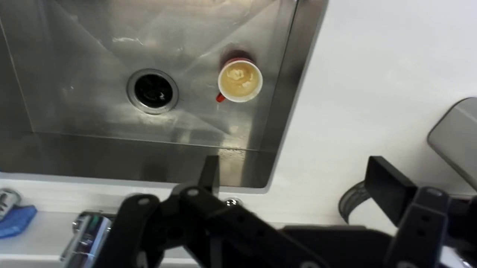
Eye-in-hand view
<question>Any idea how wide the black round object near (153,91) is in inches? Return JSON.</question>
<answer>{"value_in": 3.3}</answer>
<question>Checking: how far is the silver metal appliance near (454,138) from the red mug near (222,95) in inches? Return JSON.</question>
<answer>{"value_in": 17.6}</answer>
